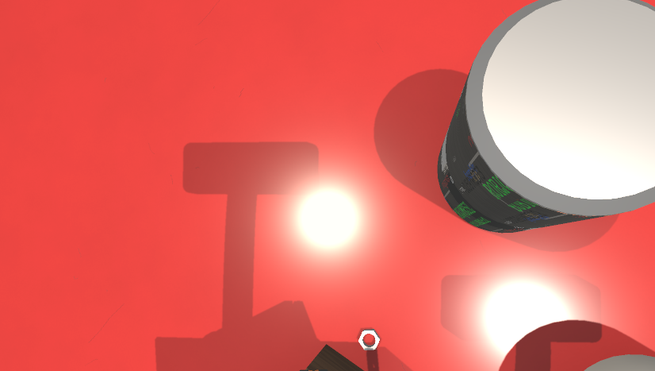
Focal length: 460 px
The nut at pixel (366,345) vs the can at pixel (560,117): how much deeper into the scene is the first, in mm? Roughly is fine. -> 114 millimetres.
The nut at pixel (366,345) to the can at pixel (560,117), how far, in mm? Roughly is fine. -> 159 millimetres.
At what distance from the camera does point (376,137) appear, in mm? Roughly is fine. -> 259 millimetres.
